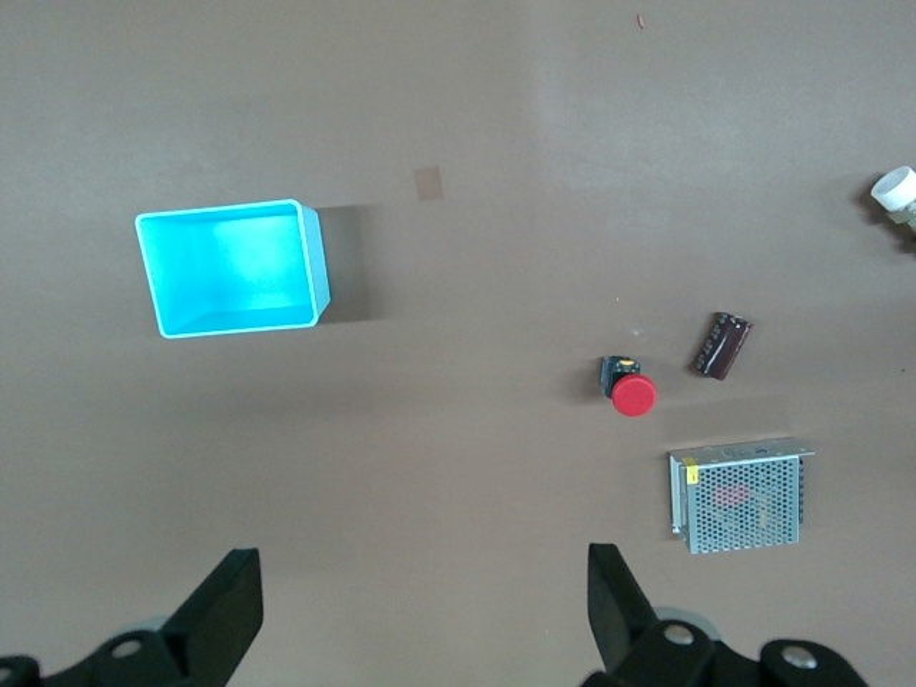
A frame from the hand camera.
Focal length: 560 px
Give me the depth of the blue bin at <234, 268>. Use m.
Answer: 0.546 metres.
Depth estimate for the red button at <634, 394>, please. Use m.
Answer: 0.487 metres.
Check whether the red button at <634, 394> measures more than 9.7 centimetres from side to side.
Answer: No.
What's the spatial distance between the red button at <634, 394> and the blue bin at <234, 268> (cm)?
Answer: 40.0 centimetres.
